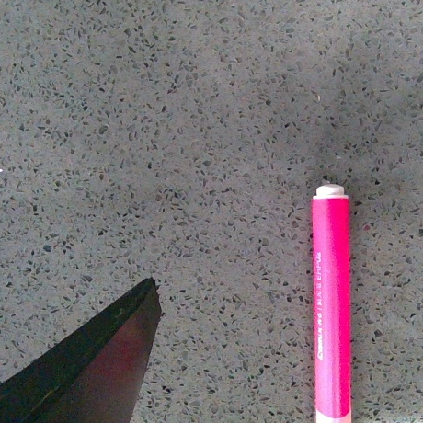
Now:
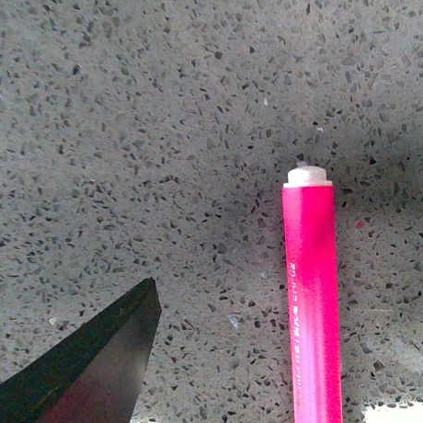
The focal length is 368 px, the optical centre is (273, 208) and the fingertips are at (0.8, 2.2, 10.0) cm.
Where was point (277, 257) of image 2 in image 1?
[306, 249]
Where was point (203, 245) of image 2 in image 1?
[251, 239]
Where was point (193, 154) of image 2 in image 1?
[247, 173]
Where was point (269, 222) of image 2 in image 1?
[301, 223]
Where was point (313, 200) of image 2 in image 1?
[334, 207]
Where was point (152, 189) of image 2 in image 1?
[215, 197]
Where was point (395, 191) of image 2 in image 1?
[393, 205]
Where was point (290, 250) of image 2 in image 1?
[316, 245]
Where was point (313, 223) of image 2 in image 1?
[334, 226]
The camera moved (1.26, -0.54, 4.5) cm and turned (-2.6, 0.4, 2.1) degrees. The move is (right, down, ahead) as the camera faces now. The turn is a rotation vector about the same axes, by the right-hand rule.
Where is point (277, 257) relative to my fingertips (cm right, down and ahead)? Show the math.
Same point in image 1: (306, 249)
Lens distortion: small
Without the rotation = (306, 249) rotated by (2.6, -0.4, -2.1) degrees = (304, 231)
Parallax in x = 304 - 277 = 27 px
Pixels from centre = 304 - 273 = 31 px
Depth = (focal length * move right - pixels from centre * move ahead) / parallax = (368 * 1.26 - 31 * 4.5) / 27 = (463.68 - 139.5) / 27 = 324.18 / 27 = 12.0 cm
Right of the camera = (x - centre x) * depth / focal length = (277 - 273) * 12.0 / 368 = 0.1 cm
Down from the camera = (y - centre y) * depth / focal length = (257 - 208) * 12.0 / 368 = 1.6 cm
Offset = (right, down, depth) - fingertips = (0.1, 1.6, 12.0) - (0.8, 2.2, 10.0) = (-0.7, -0.6, 2.0) cm
Between the fingers? no
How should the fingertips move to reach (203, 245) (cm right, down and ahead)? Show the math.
Same point in image 1: (251, 239)
Lens distortion: small
Without the rotation = (251, 239) rotated by (2.6, -0.4, -2.1) degrees = (249, 223)
Parallax in x = 249 - 203 = 46 px
Pixels from centre = 249 - 273 = -24 px
Depth = (focal length * move right - pixels from centre * move ahead) / parallax = (368 * 1.26 - (-24) * 4.5) / 46 = (463.68 - (-108)) / 46 = 571.68 / 46 = 12.4 cm
Right of the camera = (x - centre x) * depth / focal length = (203 - 273) * 12.4 / 368 = -2.4 cm
Down from the camera = (y - centre y) * depth / focal length = (245 - 208) * 12.4 / 368 = 1.2 cm
Offset = (right, down, depth) - fingertips = (-2.4, 1.2, 12.4) - (0.8, 2.2, 10.0) = (-3.2, -1.0, 2.4) cm
Between the fingers? no
